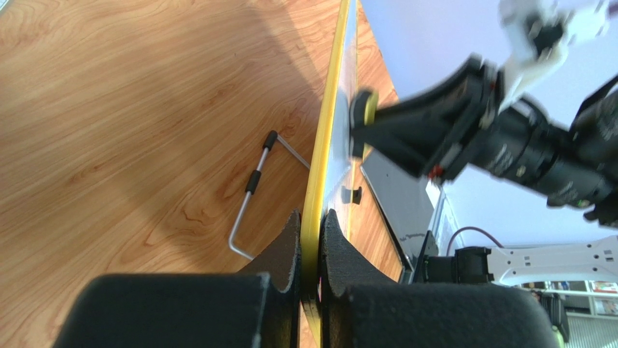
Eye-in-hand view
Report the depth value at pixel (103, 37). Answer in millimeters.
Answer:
245 millimeters.
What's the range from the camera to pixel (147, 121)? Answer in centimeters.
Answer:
26.2 centimeters.
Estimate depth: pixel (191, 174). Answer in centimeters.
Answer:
28.7 centimeters.
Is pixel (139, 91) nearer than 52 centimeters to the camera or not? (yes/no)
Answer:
Yes.
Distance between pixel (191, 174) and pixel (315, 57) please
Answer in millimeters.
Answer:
292 millimeters.
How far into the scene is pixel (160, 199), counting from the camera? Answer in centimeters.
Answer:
26.0 centimeters.
